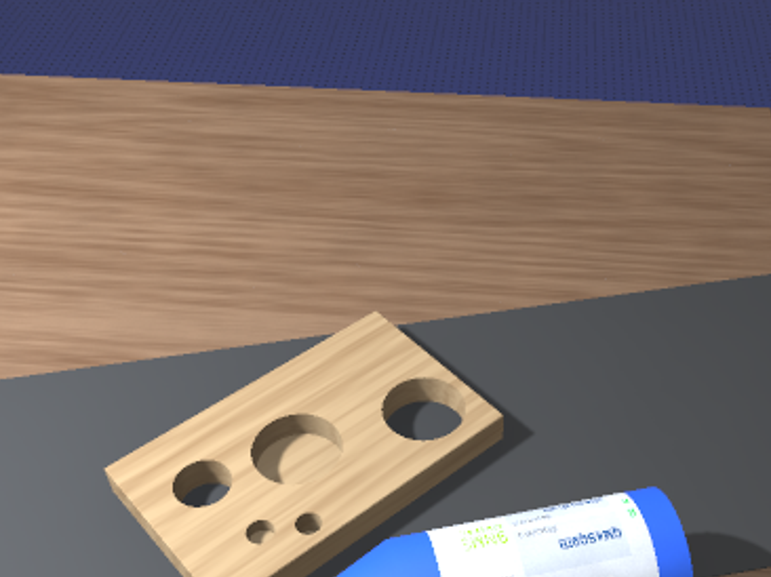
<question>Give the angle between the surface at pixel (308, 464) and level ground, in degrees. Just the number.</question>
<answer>0</answer>
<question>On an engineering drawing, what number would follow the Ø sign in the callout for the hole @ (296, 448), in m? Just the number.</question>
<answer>0.05</answer>
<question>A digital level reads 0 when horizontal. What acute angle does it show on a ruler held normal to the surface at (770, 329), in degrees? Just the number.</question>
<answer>90</answer>
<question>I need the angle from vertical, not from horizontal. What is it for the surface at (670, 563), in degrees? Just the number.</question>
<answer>50</answer>
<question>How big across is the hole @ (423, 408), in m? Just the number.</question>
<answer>0.04</answer>
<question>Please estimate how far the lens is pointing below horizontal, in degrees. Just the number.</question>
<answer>42</answer>
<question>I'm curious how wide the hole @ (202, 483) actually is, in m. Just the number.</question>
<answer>0.03</answer>
